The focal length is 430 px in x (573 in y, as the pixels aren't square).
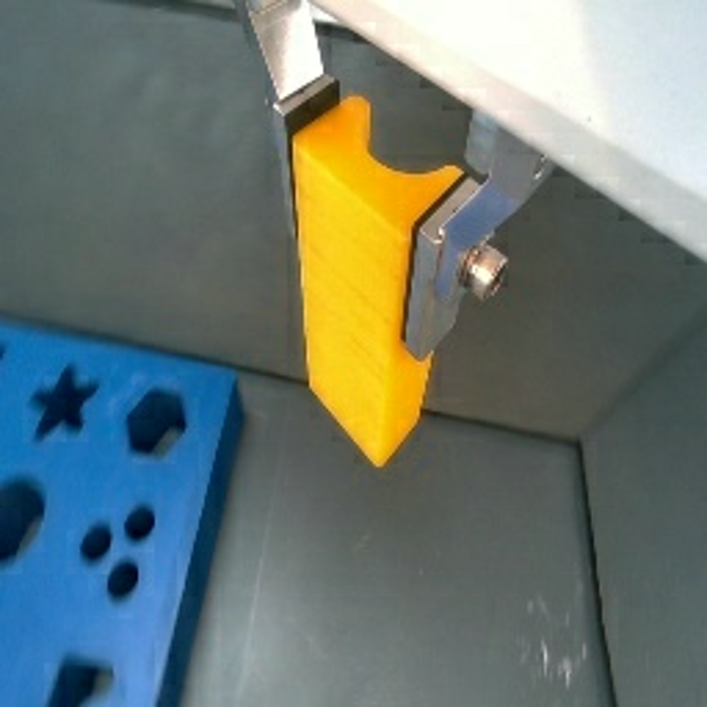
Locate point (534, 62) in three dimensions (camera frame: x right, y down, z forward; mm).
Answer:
(31, -35, 69)

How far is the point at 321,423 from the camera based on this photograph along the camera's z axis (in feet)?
1.21

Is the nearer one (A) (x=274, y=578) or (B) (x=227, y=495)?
(A) (x=274, y=578)

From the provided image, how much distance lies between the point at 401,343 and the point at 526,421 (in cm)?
26.9

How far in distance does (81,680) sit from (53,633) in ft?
0.10

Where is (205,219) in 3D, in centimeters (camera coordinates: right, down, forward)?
(-11.6, -8.3, 35.6)

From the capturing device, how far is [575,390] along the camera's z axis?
0.36 metres

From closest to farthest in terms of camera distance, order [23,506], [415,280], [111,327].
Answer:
1. [415,280]
2. [23,506]
3. [111,327]

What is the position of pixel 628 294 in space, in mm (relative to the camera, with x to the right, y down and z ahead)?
(224, -35, 338)

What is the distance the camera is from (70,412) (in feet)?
1.07

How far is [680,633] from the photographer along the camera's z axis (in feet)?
0.90

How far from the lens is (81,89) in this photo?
34.4cm

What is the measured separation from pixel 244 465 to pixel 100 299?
172 millimetres

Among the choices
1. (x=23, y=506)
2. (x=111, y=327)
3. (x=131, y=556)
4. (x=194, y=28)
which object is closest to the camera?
(x=131, y=556)

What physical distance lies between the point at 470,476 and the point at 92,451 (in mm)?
285

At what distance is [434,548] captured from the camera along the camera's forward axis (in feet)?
1.08

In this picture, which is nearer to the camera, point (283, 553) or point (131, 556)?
point (131, 556)

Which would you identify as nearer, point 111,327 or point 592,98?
point 592,98

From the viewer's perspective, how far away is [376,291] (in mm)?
127

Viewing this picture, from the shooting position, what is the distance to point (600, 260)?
13.20 inches

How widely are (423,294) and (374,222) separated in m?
0.02

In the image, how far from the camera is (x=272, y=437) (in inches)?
14.18

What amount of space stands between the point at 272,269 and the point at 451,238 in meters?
0.27
